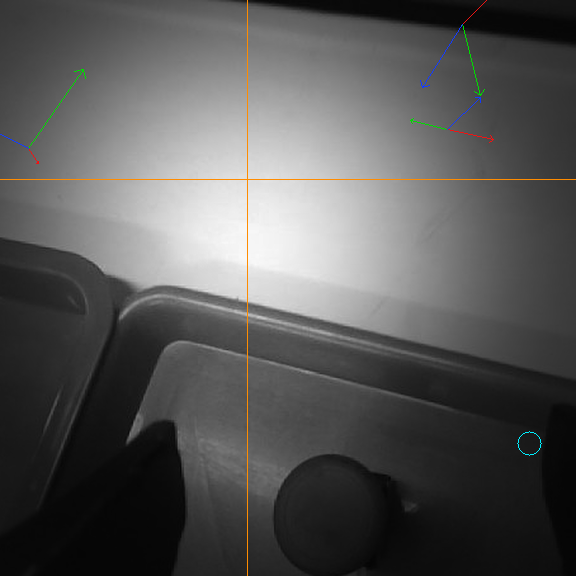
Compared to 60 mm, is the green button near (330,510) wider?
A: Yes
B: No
B: No
